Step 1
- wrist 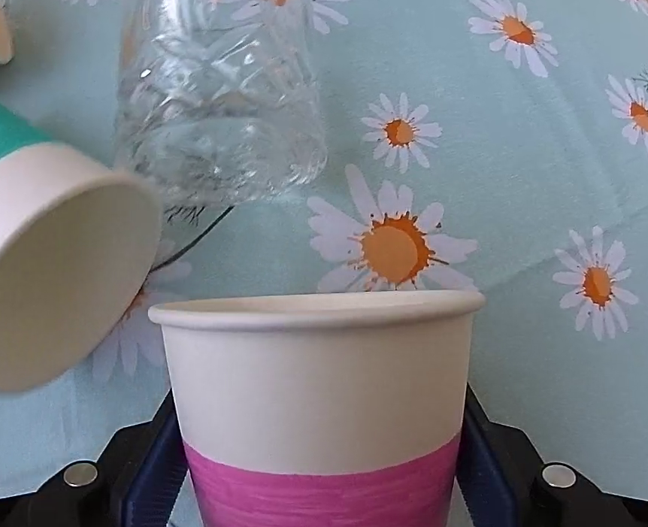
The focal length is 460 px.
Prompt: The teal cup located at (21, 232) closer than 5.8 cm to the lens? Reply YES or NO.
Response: NO

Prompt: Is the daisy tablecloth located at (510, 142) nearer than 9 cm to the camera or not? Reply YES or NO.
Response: NO

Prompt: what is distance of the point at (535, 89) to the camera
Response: 21.5 cm

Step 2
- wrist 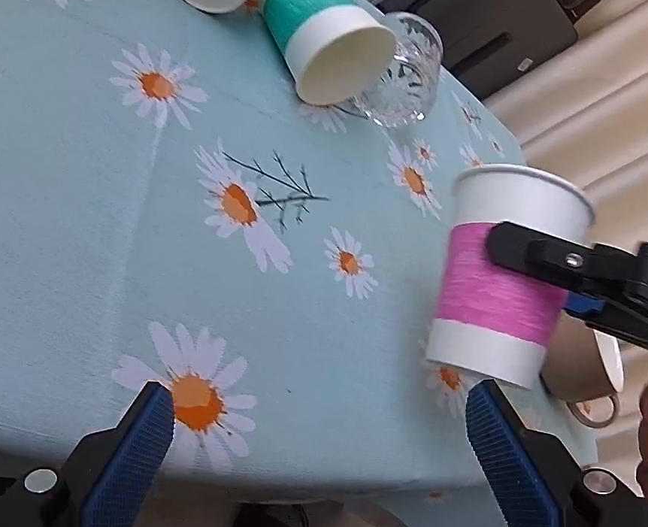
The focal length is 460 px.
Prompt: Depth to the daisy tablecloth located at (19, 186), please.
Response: 14.5 cm

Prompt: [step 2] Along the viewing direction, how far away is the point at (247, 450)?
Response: 17.0 cm

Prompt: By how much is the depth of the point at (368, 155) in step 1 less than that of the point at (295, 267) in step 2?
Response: 4.6 cm

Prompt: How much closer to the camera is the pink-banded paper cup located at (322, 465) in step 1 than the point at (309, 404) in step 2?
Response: 13.2 cm

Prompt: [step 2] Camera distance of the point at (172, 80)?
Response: 22.1 cm

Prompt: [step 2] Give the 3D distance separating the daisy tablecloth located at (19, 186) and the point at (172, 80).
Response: 10.7 cm

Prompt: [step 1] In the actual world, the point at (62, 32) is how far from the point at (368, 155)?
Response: 15.7 cm

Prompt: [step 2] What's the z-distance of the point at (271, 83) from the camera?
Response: 28.1 cm

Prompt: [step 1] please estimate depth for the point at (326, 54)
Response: 19.5 cm

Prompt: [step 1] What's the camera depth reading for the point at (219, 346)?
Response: 7.1 cm

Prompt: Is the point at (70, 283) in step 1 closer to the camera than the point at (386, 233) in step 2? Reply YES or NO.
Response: YES

